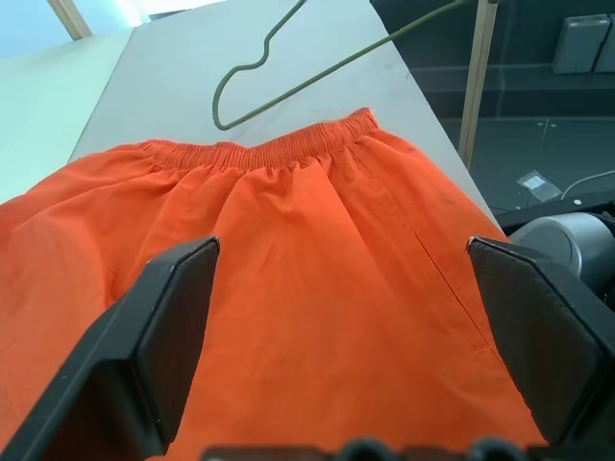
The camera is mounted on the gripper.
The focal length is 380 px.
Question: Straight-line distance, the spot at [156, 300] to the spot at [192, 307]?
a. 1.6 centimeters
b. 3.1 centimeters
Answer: a

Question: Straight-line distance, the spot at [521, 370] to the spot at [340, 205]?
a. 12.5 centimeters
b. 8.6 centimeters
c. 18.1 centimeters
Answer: c

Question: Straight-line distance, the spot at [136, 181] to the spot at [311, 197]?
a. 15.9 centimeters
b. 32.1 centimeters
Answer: a

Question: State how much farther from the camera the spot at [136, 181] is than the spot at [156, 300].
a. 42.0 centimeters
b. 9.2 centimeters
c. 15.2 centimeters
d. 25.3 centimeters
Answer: d

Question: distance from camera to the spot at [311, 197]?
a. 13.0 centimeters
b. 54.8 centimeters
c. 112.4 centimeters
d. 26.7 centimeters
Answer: d

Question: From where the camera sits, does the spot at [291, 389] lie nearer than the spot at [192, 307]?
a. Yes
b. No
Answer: b

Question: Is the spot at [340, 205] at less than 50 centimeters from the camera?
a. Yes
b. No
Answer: a

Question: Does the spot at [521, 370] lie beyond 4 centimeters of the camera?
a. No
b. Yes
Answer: b

